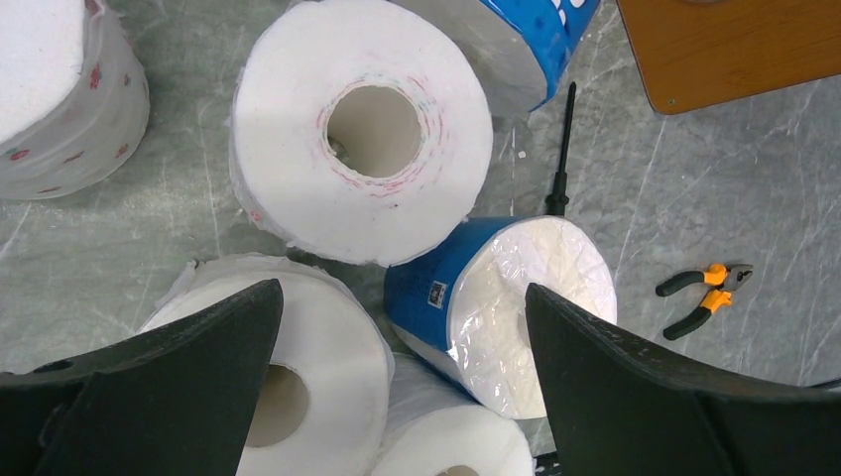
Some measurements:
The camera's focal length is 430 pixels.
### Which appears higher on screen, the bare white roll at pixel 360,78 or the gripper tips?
In the frame, the bare white roll at pixel 360,78 appears higher than the gripper tips.

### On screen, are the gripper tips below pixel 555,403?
No.

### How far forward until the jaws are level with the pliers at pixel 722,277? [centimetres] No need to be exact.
Still 17cm.

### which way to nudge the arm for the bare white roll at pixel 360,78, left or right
Looks like left.

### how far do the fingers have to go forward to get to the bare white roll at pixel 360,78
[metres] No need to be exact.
It's 0.08m.

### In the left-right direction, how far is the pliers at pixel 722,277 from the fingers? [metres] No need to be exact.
0.32m to the right, more or less.

